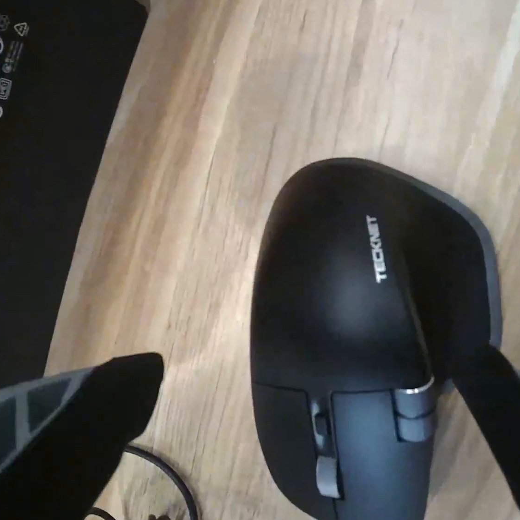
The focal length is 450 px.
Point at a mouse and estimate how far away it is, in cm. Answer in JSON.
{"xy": [349, 349], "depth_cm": 11.5}
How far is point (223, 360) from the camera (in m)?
0.179
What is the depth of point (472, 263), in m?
0.134
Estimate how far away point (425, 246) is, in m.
0.127
